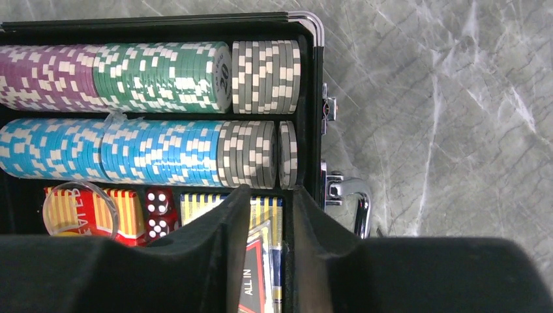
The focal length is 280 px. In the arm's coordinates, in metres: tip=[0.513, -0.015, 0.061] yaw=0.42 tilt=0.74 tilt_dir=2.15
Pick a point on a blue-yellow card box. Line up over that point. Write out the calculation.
Blue-yellow card box: at (267, 205)
Where the gripper would land: (273, 186)
Error right in the image ≈ -0.007 m
Error up in the image ≈ -0.015 m
Image right, in the arm's axes = (cos(yaw), sin(yaw)) = (cos(0.42), sin(0.42)) = (0.913, 0.408)
Image up, in the arm's axes = (-sin(yaw), cos(yaw)) = (-0.408, 0.913)
Move = error right * image right + error up * image up = -0.007 * (0.913, 0.408) + (-0.015) * (-0.408, 0.913) = (0.000, -0.017) m
New position = tip + move = (0.513, -0.015) + (0.000, -0.017) = (0.513, -0.032) m
Length of the move = sqrt(0.000^2 + (-0.017)^2) = 0.017 m
Lined up already (within 0.02 m)? 0.017 < 0.02, so yes
